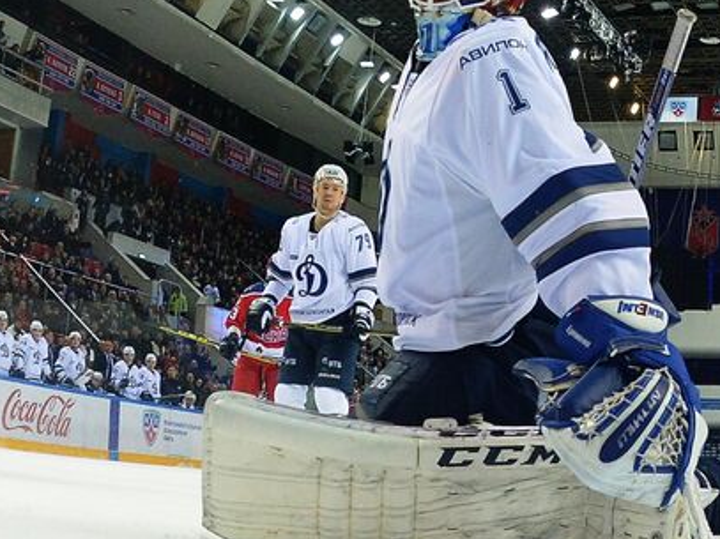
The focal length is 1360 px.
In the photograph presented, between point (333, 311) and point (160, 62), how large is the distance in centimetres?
1455

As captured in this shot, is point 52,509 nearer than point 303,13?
Yes

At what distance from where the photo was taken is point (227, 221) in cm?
2225

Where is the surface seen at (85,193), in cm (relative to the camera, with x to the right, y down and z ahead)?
(-371, -103, 1865)

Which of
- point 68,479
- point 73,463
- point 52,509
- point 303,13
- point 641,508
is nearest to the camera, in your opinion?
point 641,508

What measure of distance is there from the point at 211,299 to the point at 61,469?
37.2 feet

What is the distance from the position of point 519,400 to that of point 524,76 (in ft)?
2.13

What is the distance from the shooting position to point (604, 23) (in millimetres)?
17476

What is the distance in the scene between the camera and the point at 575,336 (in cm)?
189

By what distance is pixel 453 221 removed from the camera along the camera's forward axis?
8.00 ft

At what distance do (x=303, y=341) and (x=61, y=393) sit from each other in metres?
5.59

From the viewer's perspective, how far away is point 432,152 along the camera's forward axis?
2399 mm

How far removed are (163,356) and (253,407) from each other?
1276 centimetres

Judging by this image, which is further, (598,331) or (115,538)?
(115,538)

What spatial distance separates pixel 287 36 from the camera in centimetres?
1954

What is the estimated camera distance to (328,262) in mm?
6203

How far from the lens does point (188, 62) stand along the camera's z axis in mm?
19744

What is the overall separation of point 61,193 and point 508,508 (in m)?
16.5

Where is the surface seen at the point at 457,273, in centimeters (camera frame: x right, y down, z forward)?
(18, 1, 249)

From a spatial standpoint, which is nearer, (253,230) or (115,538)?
(115,538)

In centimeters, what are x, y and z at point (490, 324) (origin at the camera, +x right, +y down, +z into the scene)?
(24, 10, 250)

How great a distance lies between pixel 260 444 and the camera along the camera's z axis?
2400 mm

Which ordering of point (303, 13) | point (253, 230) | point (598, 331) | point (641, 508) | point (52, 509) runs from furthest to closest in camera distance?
1. point (253, 230)
2. point (303, 13)
3. point (52, 509)
4. point (641, 508)
5. point (598, 331)
